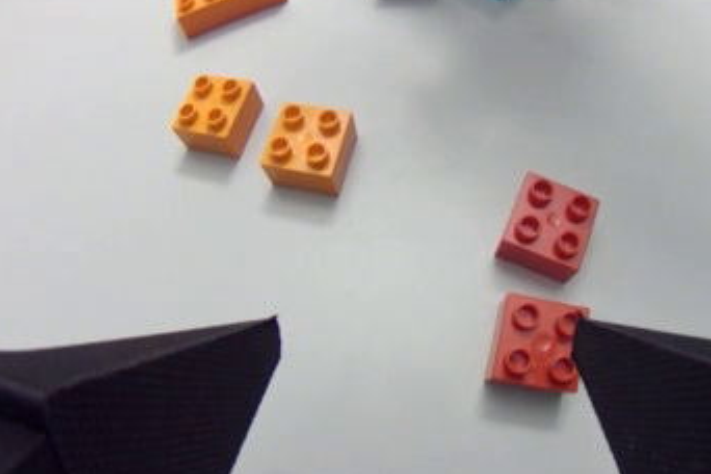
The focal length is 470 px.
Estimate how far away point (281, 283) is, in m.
0.182
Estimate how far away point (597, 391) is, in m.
0.098
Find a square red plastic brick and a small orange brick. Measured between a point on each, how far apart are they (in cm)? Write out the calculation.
Square red plastic brick: at (543, 242), depth ≈ 17.0 cm
Small orange brick: at (221, 107), depth ≈ 18.9 cm
Offset across the image ≈ 14.4 cm
Depth offset = 18.9 - 17.0 = 1.9 cm
Distance = √(offset across the image² + depth offset²) = √(14.4² + 1.9²) = 14.5 cm
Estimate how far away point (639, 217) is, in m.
0.194
